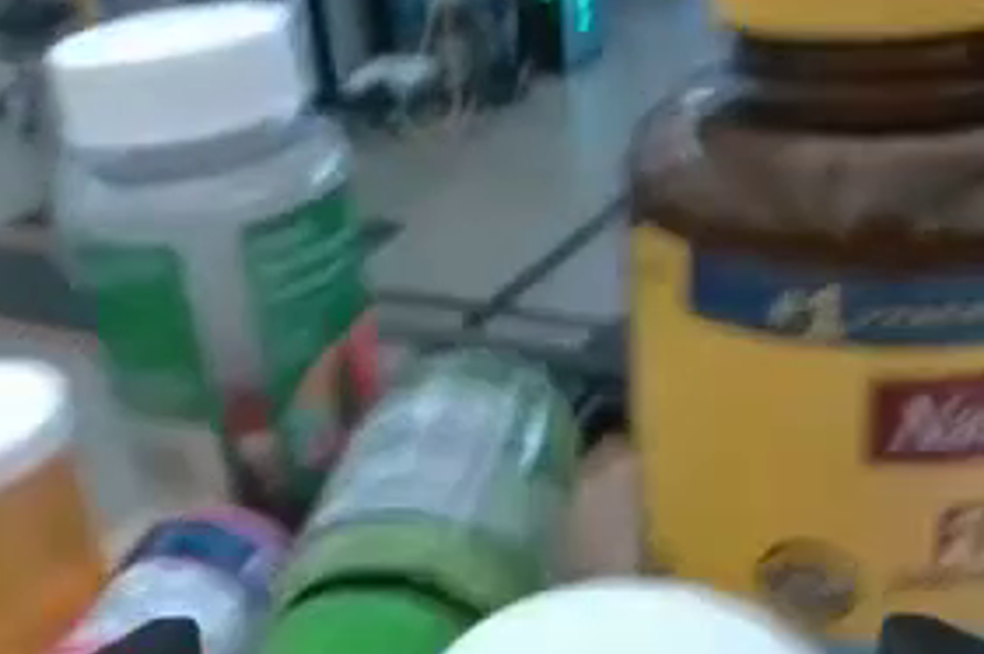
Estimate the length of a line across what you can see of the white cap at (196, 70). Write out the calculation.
Physical size ~ 4.8 cm
Endpoints: (57, 99), (294, 51)
Apparent size = sqrt((294 - 57)**2 + (99 - 51)**2) = 242 px
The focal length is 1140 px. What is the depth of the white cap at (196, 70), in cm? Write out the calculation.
Depth = focal length * physical size / apparent size = 1140 * 4.8 / 242 = 22.6 cm
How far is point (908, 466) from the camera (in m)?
0.15
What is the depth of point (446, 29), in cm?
445.0
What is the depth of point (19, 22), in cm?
503.2
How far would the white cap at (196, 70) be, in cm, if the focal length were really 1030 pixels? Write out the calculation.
Depth = focal length * physical size / apparent size = 1030 * 4.8 / 242 = 20.4 cm
